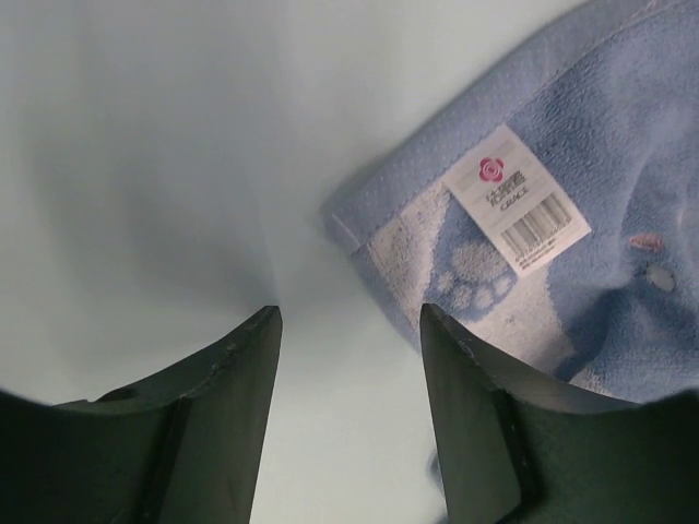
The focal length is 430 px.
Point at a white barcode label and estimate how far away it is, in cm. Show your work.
Position in the image: (500, 182)
Opposite edges: (483, 229), (549, 175)
Size in the image = √((549 - 483)² + (229 - 175)²) = 85 px
Physical size ≈ 3.2 cm
Distance from the camera = focal length × physical size / size in the image = 430 × 3.2 / 85 = 16.2 cm
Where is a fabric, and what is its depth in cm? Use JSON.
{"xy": [597, 93], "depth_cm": 15.5}
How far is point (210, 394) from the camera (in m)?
0.079
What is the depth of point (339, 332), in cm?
16.0
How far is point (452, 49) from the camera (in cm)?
14.0
